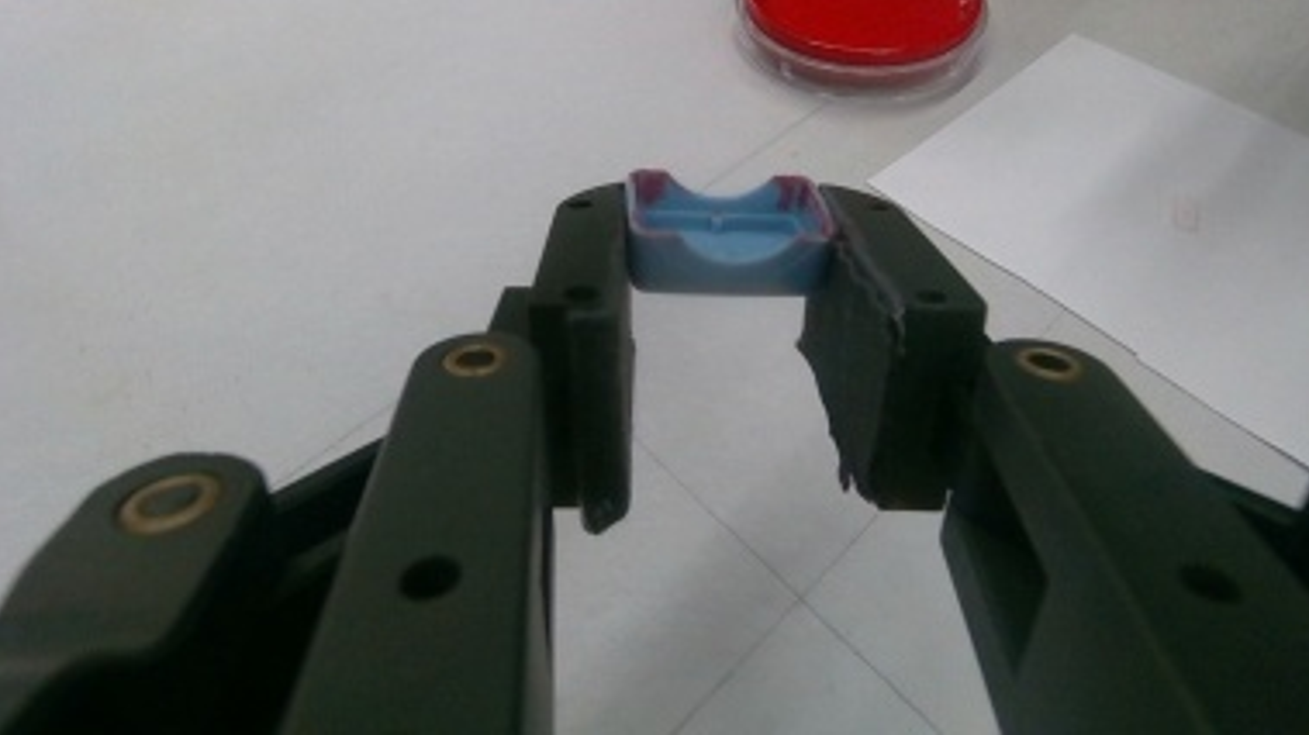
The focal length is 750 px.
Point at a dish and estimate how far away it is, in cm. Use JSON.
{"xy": [865, 1], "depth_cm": 24.2}
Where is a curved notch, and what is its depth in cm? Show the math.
Location: (727, 232)
Edges: (631, 230), (831, 239)
Size in pixels = √((831 - 631)² + (239 - 230)²) = 200 px
True size ≈ 2.2 cm
Depth = focal length · true size / size in pixels = 750 · 2.2 / 200 = 8.3 cm
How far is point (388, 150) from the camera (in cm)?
22.4
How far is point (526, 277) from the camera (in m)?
0.19
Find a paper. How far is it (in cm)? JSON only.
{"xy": [1182, 232], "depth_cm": 19.4}
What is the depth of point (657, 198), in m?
0.09
